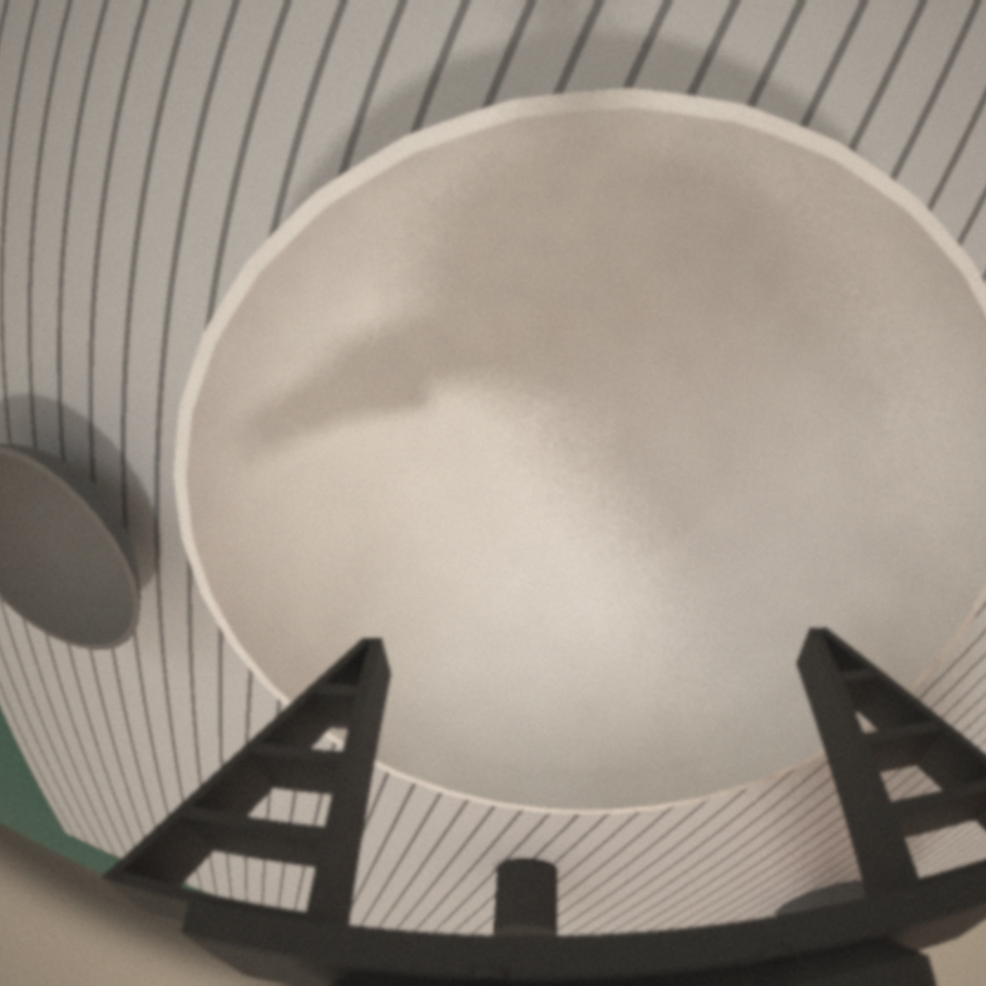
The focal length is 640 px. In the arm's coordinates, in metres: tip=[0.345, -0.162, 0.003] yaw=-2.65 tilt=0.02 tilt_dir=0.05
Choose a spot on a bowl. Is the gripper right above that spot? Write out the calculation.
Bowl: at (601, 444)
Where the gripper would land: (584, 443)
Offset right in the image ≈ 0.005 m
Offset up in the image ≈ -0.001 m
Image right, in the arm's axes = (cos(yaw), sin(yaw)) = (cos(-2.65), sin(-2.65)) = (-0.882, -0.472)
Image up, in the arm's axes = (-sin(yaw), cos(yaw)) = (0.472, -0.882)
Move = offset right × image right + offset up × image up = 0.005 × (-0.882, -0.472) + (-0.001) × (0.472, -0.882) = (-0.005, -0.001) m
Target = tip + move = (0.345, -0.162) + (-0.005, -0.001) = (0.340, -0.163) m
Length of the move = √((-0.005)² + (-0.001)²) = 0.005 m
Lined up (within 0.02 m)? 0.005 < 0.02, so yes
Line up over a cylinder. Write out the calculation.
Cylinder: at (526, 897)
Where the gripper would land: (584, 443)
Offset right in the image ≈ -0.025 m
Offset up in the image ≈ -0.285 m
Image right, in the arm's axes = (cos(yaw), sin(yaw)) = (cos(-2.65), sin(-2.65)) = (-0.882, -0.472)
Image up, in the arm's axes = (-sin(yaw), cos(yaw)) = (0.472, -0.882)
Move = offset right × image right + offset up × image up = -0.025 × (-0.882, -0.472) + (-0.285) × (0.472, -0.882) = (-0.112, 0.263) m
Target = tip + move = (0.345, -0.162) + (-0.112, 0.263) = (0.233, 0.101) m
Length of the move = √((-0.112)² + 0.263²) = 0.286 m
Lined up before the move (within 0.02 m)? 0.286 ≥ 0.02, so no
